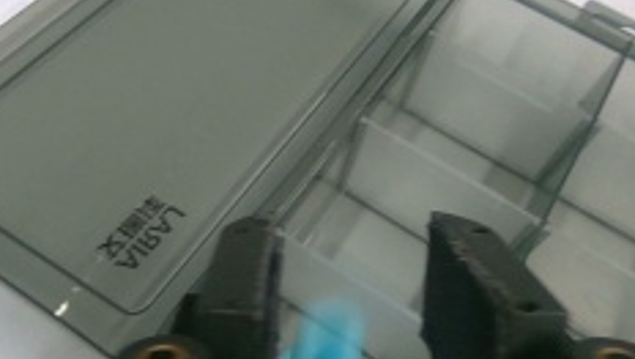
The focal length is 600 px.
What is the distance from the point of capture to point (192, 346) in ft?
0.231

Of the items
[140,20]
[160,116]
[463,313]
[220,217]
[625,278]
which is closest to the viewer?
[463,313]

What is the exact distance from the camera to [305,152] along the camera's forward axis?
227mm

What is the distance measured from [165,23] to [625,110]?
0.633ft

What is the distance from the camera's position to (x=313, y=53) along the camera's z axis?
253 mm

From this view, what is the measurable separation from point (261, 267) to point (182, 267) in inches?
4.52

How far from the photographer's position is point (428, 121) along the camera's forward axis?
243 mm

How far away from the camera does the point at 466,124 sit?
0.233 meters

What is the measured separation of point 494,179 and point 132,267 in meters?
0.139

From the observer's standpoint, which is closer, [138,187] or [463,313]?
[463,313]

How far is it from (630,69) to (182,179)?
17.5 centimetres

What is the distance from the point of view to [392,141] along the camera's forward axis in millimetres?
187

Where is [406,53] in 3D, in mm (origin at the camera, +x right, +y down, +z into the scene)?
(30, -43, 210)

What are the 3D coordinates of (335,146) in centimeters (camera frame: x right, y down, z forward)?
(0.6, -1.1, 19.8)

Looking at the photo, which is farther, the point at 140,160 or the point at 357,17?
the point at 357,17

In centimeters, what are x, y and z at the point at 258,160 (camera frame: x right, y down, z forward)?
(-2.2, -0.7, 22.3)

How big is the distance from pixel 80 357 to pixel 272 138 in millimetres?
103

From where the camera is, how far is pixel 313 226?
0.211 m

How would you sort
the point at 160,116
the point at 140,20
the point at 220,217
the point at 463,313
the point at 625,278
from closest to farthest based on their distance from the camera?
the point at 463,313 < the point at 625,278 < the point at 220,217 < the point at 160,116 < the point at 140,20

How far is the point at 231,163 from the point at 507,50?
0.121m

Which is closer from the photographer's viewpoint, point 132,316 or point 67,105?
point 132,316

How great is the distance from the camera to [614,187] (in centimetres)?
21.5

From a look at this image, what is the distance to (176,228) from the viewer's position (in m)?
0.202
